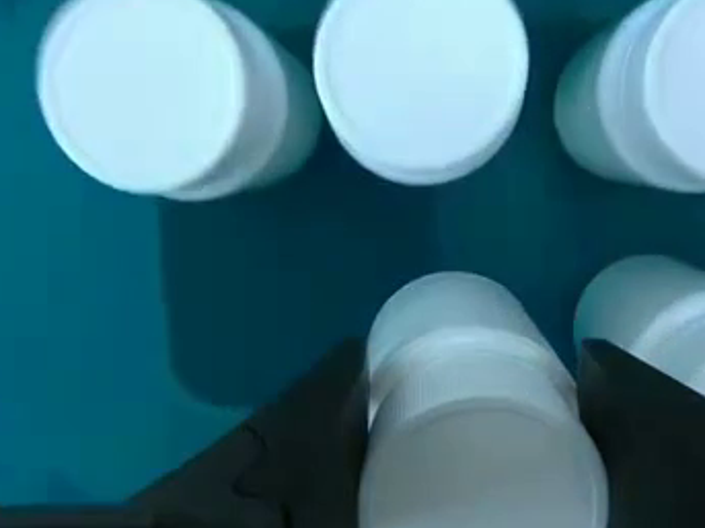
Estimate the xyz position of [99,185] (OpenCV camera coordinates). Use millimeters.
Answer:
(-61, -19, 167)

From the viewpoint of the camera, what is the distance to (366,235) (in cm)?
18.6

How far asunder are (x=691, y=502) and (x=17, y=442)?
0.405 ft

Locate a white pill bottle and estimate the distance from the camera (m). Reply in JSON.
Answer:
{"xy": [471, 473], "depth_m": 0.090}

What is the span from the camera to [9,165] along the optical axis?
0.433ft

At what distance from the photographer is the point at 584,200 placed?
0.583 ft

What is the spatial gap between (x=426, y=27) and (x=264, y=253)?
97 mm

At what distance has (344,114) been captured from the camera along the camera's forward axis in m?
0.11

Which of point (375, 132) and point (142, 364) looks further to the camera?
point (142, 364)

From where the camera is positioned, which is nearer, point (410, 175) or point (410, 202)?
point (410, 175)

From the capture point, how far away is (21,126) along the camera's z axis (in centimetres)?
13.3

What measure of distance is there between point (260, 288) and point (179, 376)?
0.116 feet

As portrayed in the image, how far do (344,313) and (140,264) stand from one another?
5.8 cm

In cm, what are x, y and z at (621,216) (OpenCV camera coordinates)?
(7.4, -1.3, 17.7)

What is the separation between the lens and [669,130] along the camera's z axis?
105 millimetres

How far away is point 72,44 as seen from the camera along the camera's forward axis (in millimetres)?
114

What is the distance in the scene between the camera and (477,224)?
0.598ft

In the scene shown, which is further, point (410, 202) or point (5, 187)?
point (410, 202)
